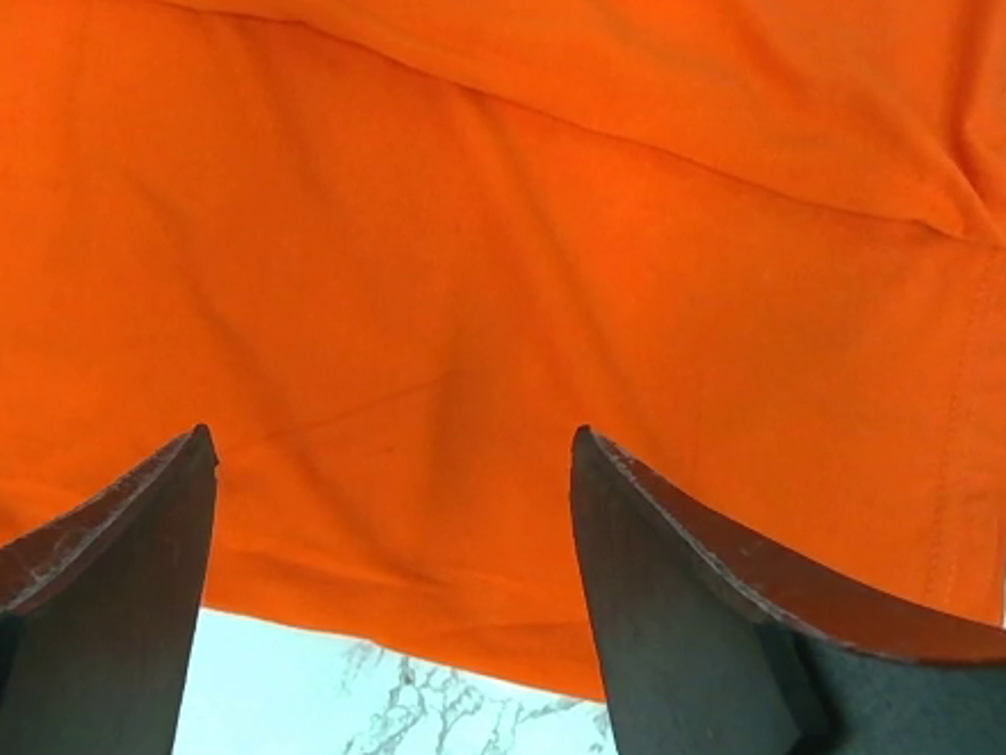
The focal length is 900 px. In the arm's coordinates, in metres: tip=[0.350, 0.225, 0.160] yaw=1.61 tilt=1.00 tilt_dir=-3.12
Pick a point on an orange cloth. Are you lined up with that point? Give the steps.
Orange cloth: pixel (393, 133)
Spot straight below the gripper: (388, 451)
Offset right in the image ~ 0.003 m
Offset up in the image ~ 0.106 m
Image right, in the arm's axes = (cos(yaw), sin(yaw)) = (cos(1.61), sin(1.61)) = (-0.039, 0.999)
Image up, in the arm's axes = (-sin(yaw), cos(yaw)) = (-0.999, -0.039)
Move = offset right * image right + offset up * image up = 0.003 * (-0.039, 0.999) + 0.106 * (-0.999, -0.039) = (-0.106, -0.001) m
New position = tip + move = (0.350, 0.225) + (-0.106, -0.001) = (0.244, 0.224) m
Length of the move = sqrt((-0.106)**2 + (-0.001)**2) = 0.106 m
Lined up (within 0.02 m)? 0.106 >= 0.02, so no
